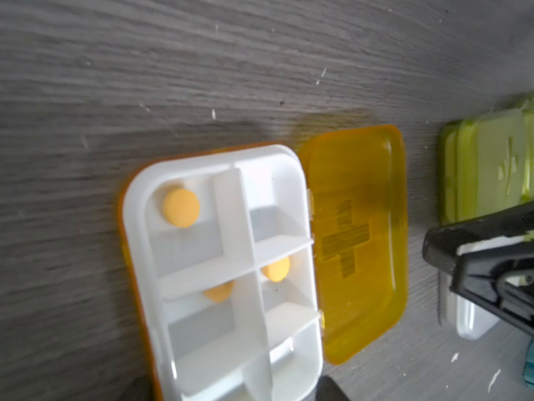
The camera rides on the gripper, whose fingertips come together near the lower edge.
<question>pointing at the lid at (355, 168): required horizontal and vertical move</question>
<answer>Right by 61 millimetres, then up by 49 millimetres</answer>
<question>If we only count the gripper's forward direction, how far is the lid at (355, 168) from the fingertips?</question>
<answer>73 millimetres</answer>
